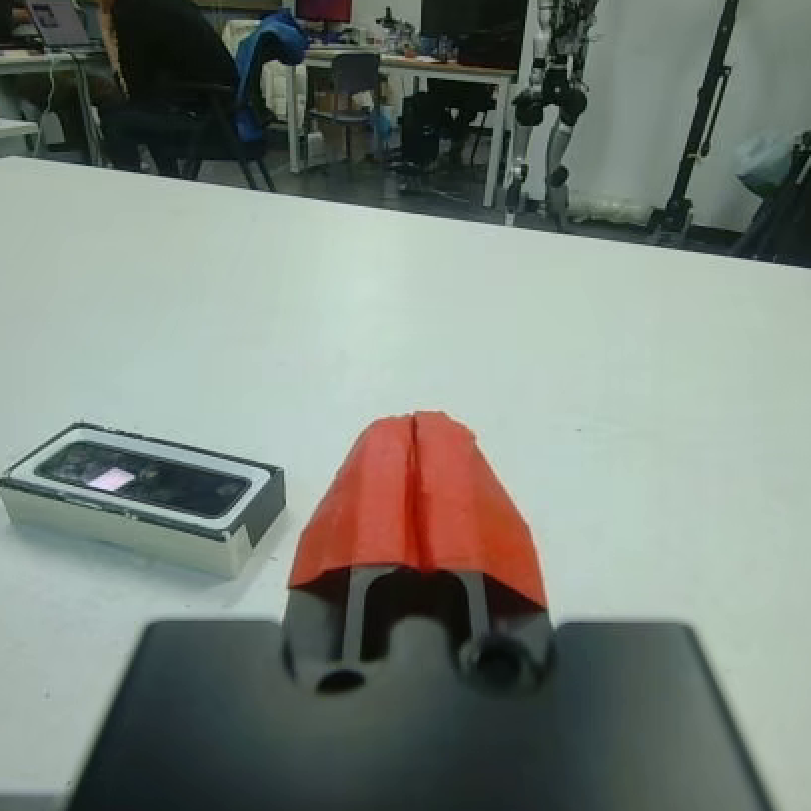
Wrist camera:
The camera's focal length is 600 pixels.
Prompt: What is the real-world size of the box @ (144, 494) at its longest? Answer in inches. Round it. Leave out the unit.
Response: 4

